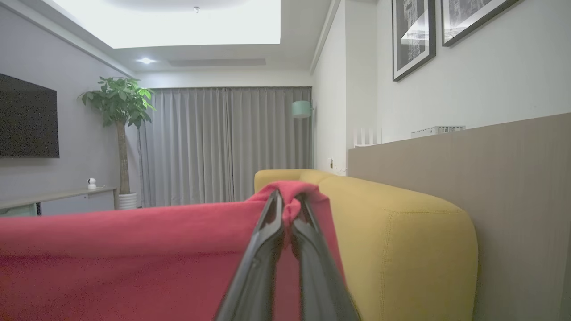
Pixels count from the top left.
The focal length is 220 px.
Q1. What is the distance between the camera and the yellow sofa at pixel x=401, y=232 in centimeters?
A1. Roughly 59.1 cm.

Q2. Which is closer to where the photo was taken from, point x=153, y=23 or point x=430, y=216?
A2. Point x=430, y=216.

Q3. Which sits closer to the camera, point x=402, y=48 or point x=64, y=45, in this frame?
A3. Point x=402, y=48.

Q4. What's the camera's distance to point x=377, y=156 in centimeters?
A4. Roughly 129.6 cm.

Q5. Estimate, in the real 3D scene, the distance from the yellow sofa at pixel x=401, y=232 to point x=402, y=48. Report lengths in centimeters.
A5. Roughly 137.7 cm.

